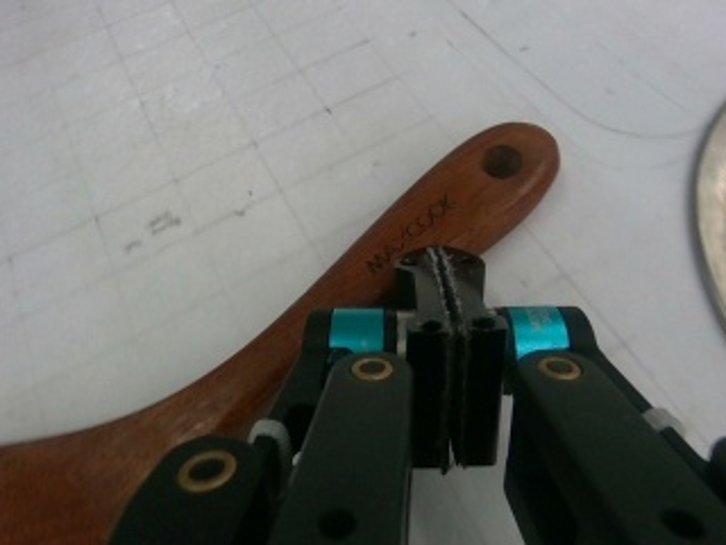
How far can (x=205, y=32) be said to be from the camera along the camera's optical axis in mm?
165

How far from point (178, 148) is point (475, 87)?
8.6 centimetres

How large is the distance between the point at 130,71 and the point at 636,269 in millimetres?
160

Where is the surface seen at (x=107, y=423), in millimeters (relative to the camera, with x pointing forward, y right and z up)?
(107, -55, -32)

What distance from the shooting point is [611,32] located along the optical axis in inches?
5.66

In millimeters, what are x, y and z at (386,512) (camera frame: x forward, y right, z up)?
(46, 2, -23)

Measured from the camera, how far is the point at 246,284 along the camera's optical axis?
119 mm

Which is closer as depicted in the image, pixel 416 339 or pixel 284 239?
pixel 416 339

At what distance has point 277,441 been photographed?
2.59 inches

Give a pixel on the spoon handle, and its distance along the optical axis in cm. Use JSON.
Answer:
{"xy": [243, 375], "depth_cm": 9.3}

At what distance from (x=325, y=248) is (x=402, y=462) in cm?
7.5

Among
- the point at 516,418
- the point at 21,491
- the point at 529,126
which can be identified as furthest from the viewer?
the point at 529,126

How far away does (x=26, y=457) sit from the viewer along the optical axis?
0.340 ft

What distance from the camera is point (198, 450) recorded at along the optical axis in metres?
0.059

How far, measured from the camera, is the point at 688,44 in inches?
5.49

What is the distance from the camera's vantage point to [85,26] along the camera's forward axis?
0.571 ft

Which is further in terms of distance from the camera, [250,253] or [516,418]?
[250,253]

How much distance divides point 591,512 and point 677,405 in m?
0.062
